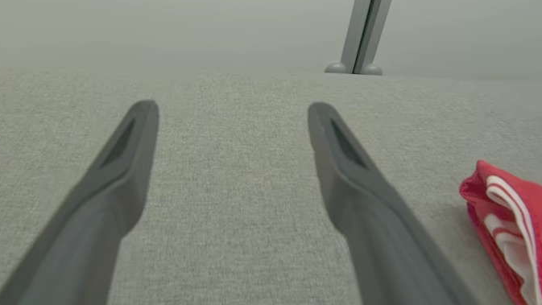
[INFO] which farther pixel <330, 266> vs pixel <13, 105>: pixel <13, 105>
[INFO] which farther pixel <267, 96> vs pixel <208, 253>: pixel <267, 96>
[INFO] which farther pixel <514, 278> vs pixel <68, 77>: pixel <68, 77>
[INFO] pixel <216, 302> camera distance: 20.4 cm
